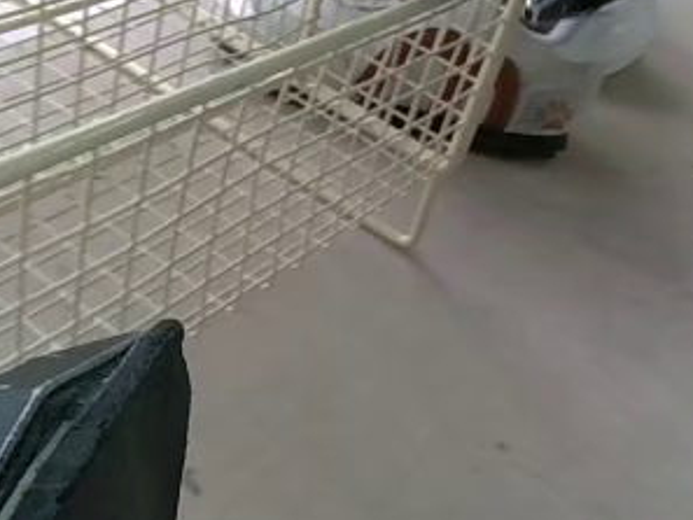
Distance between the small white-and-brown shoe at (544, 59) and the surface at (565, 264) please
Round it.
~3 inches
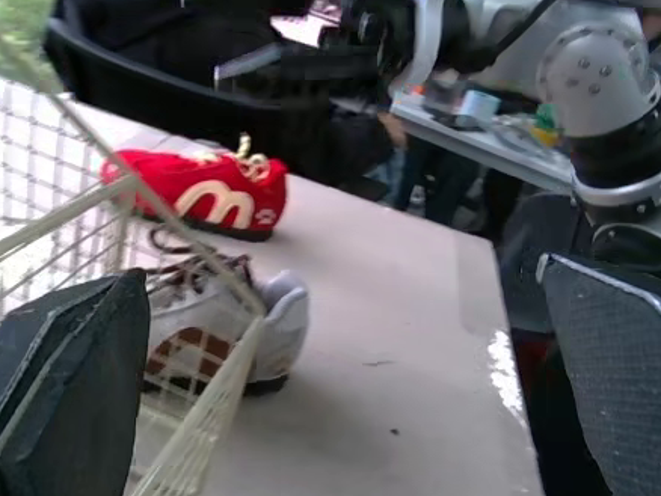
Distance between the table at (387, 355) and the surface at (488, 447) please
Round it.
~4 inches
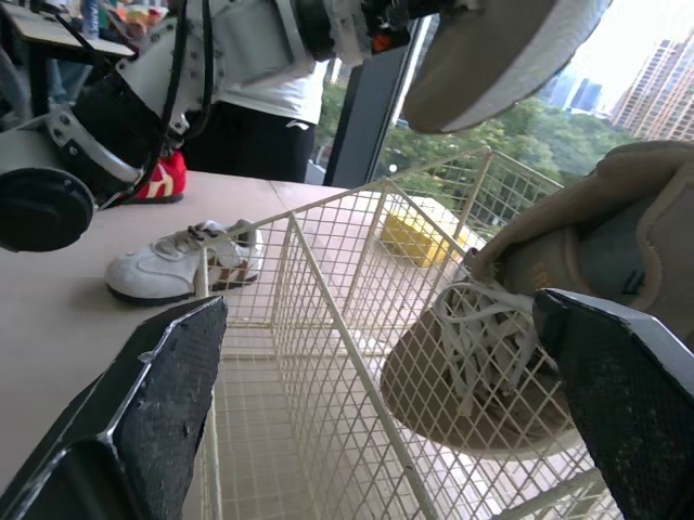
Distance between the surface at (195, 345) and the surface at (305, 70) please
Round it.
~9 inches
